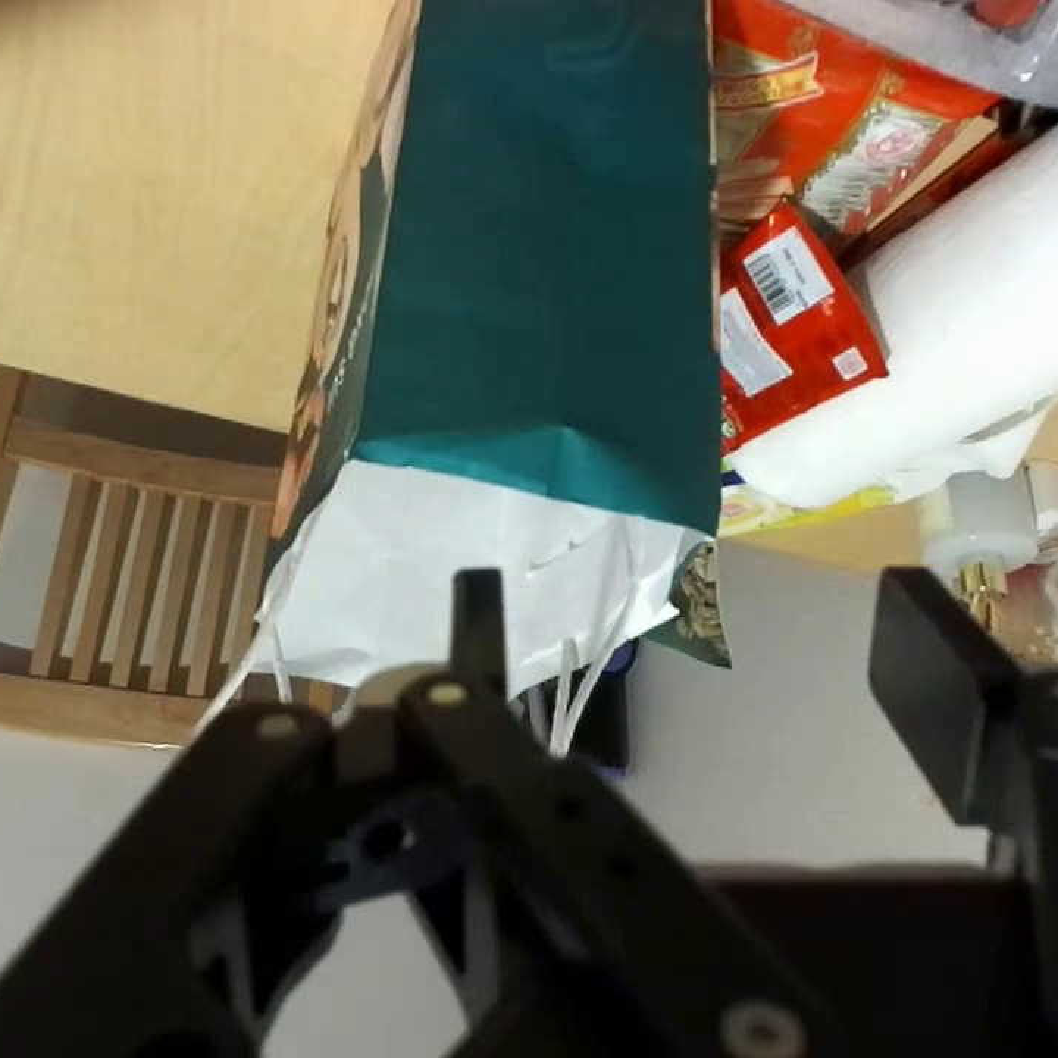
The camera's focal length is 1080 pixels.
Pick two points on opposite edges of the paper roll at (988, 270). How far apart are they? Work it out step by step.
Real size ≈ 11.2 cm
Opposite edges: (952, 200), (1051, 393)
Size in the image = √((1051 - 952)² + (393 - 200)²) = 217 px
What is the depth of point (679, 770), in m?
1.378
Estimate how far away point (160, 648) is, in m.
1.290
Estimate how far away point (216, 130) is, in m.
0.535
